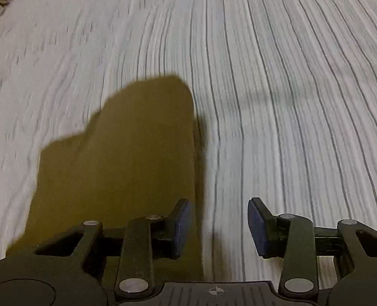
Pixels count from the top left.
distance camera the striped bed at column 329, row 64
Answer in millimetres. Digits only. 232
Depth of the surface at column 209, row 151 from the viewer in millimetres? Digits only. 239
I'd like the distance from the camera to the surface at column 260, row 114. Answer in millimetres. Digits only. 237
Is it more than 90 mm from the camera to the surface at column 245, row 209? Return a boolean. True
How do the surface at column 124, row 8 and the surface at column 272, row 223 compare, which is closer to the camera? surface at column 272, row 223
The surface at column 125, row 72 is further than the surface at column 364, row 130 by how much in millimetres? Digits only. 157
